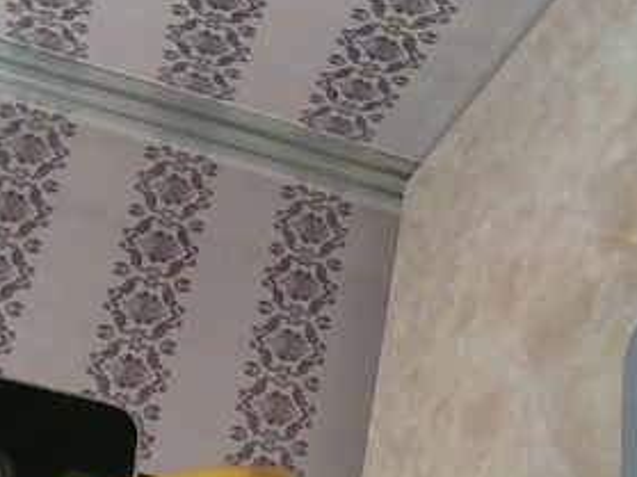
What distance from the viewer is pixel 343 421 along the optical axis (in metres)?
0.793

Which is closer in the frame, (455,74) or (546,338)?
(546,338)

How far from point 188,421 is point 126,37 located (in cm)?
33.1

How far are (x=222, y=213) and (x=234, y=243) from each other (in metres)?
0.031

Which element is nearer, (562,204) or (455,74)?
(562,204)

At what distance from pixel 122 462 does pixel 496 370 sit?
1.185 ft

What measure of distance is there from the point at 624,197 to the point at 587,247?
3.4 cm

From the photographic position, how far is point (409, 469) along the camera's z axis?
24.02 inches

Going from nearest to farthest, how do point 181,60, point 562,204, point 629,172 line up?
1. point 629,172
2. point 562,204
3. point 181,60

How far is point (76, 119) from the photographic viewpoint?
0.835m

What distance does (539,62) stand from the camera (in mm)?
603

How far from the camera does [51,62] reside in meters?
0.821

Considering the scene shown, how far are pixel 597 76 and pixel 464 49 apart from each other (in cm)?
22.8

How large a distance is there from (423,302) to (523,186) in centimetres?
15.2

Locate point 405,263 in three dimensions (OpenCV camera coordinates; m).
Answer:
(0.072, 0.023, 0.765)

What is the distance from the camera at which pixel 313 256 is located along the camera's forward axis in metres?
0.850

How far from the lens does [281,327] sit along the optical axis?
2.668 feet

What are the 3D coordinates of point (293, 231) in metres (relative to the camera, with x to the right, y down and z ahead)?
(-0.024, -0.005, 0.854)

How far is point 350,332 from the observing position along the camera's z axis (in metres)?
0.829

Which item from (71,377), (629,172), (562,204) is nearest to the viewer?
(629,172)

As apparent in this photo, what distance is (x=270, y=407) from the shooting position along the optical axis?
781 millimetres

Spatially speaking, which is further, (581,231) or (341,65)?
(341,65)

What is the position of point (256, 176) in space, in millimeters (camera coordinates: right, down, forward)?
(-59, -56, 866)
